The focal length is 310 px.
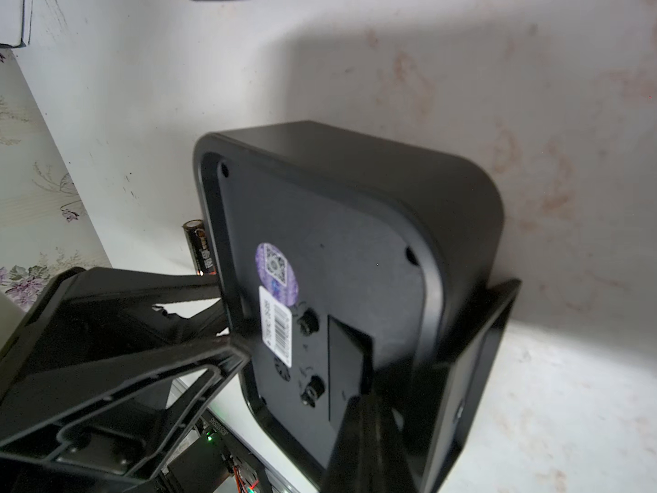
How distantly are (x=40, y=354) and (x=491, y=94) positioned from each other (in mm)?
177

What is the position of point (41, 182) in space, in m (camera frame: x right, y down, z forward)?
(-0.453, -0.096, 0.546)

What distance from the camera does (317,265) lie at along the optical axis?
0.291 ft

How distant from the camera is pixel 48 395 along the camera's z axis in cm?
11.5

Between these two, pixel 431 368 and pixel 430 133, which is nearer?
pixel 431 368

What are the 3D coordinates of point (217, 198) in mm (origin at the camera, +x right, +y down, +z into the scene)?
(-38, -16, 114)

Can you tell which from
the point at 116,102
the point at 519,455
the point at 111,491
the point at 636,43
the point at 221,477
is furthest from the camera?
the point at 221,477

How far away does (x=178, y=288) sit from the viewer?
147 millimetres

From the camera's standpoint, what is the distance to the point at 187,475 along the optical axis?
0.406m

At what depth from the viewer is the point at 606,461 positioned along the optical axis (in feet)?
0.289

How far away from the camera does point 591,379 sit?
8.2 cm

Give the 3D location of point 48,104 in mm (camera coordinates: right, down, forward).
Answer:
(-371, -178, 454)

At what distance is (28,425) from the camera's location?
10.8cm

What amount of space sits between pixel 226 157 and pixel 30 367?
0.104 metres

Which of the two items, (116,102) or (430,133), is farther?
(116,102)

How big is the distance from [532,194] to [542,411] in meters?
0.070

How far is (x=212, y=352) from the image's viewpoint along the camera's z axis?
4.85 inches

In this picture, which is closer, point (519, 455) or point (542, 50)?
point (542, 50)

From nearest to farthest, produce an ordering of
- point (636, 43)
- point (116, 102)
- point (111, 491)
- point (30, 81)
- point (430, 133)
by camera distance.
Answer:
point (636, 43), point (430, 133), point (111, 491), point (116, 102), point (30, 81)

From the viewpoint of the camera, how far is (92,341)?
15.8 centimetres

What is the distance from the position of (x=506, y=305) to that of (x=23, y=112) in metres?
0.707

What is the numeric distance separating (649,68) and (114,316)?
201 millimetres

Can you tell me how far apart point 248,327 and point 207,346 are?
18mm
